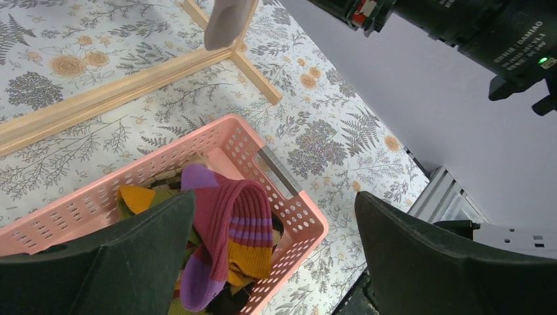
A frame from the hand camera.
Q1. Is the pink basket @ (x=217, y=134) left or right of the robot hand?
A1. Left.

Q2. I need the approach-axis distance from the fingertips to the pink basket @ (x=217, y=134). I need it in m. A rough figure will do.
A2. Around 0.21 m.

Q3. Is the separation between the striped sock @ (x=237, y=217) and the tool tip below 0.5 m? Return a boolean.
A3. True

